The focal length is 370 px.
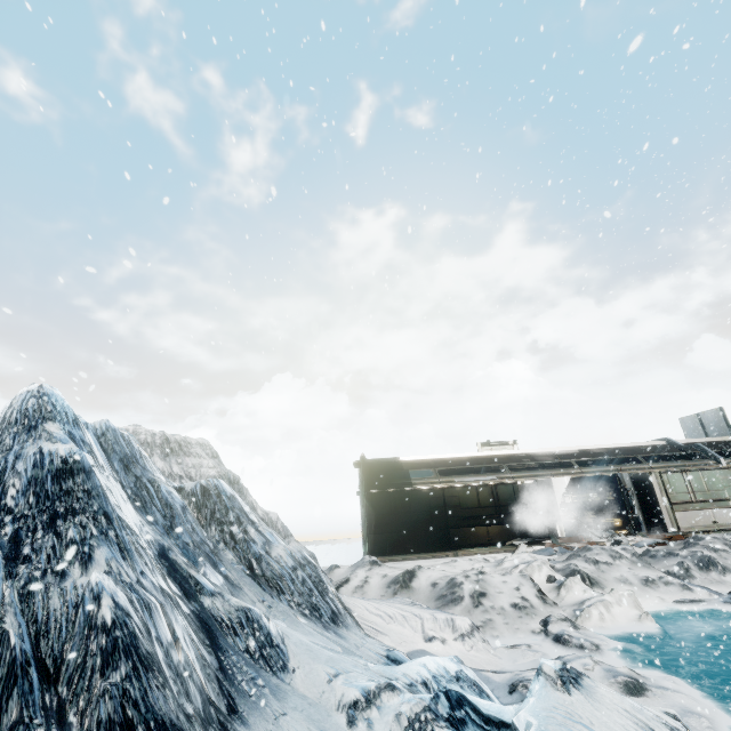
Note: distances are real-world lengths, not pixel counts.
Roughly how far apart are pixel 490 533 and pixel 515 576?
5518mm

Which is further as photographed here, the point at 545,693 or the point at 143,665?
the point at 545,693

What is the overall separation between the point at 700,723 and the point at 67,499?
888 centimetres

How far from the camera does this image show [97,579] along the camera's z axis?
3385mm

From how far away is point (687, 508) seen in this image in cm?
1725

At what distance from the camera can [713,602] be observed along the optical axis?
401 inches

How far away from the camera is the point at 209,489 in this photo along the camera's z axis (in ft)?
24.2

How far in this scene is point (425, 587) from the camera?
11297 millimetres

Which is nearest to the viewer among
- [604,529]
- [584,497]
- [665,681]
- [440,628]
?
[665,681]

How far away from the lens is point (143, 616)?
3445mm

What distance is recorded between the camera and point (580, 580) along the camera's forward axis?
10977 millimetres

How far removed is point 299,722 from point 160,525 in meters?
3.41

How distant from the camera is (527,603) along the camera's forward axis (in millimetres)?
9875

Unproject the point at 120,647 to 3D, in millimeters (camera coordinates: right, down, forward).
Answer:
(-2020, 2321, 3014)

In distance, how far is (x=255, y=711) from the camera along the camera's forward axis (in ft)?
11.8

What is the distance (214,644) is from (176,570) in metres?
1.20

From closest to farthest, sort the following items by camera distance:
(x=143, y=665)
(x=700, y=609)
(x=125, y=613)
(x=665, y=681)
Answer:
1. (x=143, y=665)
2. (x=125, y=613)
3. (x=665, y=681)
4. (x=700, y=609)

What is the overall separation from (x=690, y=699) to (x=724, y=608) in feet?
21.0

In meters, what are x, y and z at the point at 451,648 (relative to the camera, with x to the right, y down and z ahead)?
(1.81, 5.94, 7.68)

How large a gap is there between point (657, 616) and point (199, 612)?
39.5ft

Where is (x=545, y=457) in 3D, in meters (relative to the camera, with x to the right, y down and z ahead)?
(9.98, 5.10, 20.28)

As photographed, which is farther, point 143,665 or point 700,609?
point 700,609

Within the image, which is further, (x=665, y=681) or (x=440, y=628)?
(x=440, y=628)
